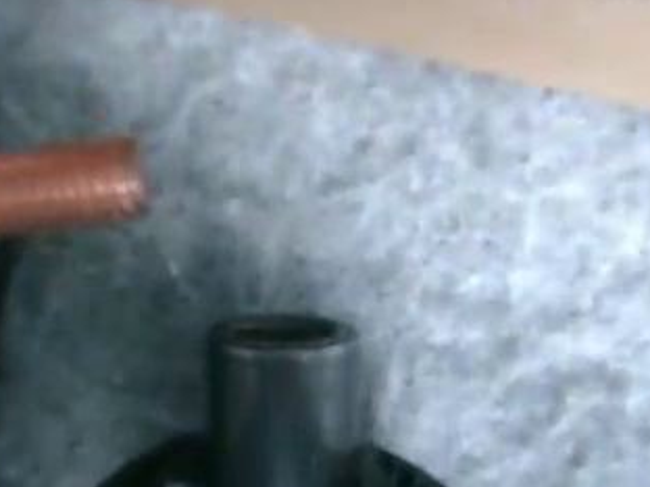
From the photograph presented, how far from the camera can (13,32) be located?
4.98 inches

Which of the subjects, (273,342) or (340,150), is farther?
(340,150)

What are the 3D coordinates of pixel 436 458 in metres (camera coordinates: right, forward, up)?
(0.015, 0.126, -0.029)

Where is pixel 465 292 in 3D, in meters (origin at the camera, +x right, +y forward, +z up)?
(0.019, 0.127, -0.007)

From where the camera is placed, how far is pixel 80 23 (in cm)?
12.7

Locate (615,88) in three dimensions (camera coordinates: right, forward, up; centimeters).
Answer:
(3.7, 12.0, 2.0)

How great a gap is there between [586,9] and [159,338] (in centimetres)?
6.8

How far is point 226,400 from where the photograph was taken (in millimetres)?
106

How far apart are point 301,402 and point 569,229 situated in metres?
0.048

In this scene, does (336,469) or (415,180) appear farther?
(415,180)

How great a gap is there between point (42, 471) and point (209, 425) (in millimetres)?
29

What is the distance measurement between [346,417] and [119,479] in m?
0.027

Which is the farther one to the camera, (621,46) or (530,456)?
(530,456)

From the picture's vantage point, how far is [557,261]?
0.420 ft

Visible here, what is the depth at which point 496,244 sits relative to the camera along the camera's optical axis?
0.128m

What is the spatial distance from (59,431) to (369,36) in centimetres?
6.6

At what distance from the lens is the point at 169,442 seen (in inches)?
4.85

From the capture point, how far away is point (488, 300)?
127 mm

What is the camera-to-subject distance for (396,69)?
0.128m

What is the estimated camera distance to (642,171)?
129mm

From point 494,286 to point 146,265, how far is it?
0.155 ft
